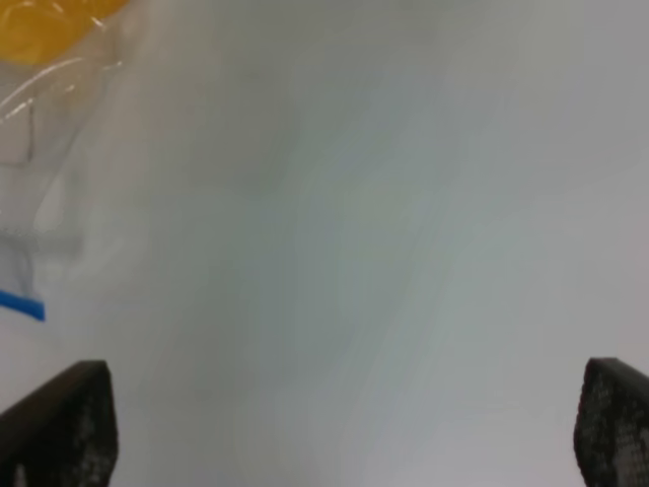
Prompt: find the forward offset of the yellow fruit at pixel column 51, row 22 from the fingertips along the gripper's axis
Report lengths in cm. No need to be exact. Digits only.
Response: 24

Prompt: hmm, the yellow fruit at pixel column 51, row 22... left of my hand or right?
Response: left

Prompt: Figure out the distance from the fingertips to the zipper strip at pixel column 20, row 302. Report lengths in cm. No need to be exact. Digits only.
Response: 26

Prompt: Gripper-frame vertical error to the yellow fruit at pixel column 51, row 22? Report lengths in cm. No need to be exact. Digits only. Count down as positive.
Response: -6

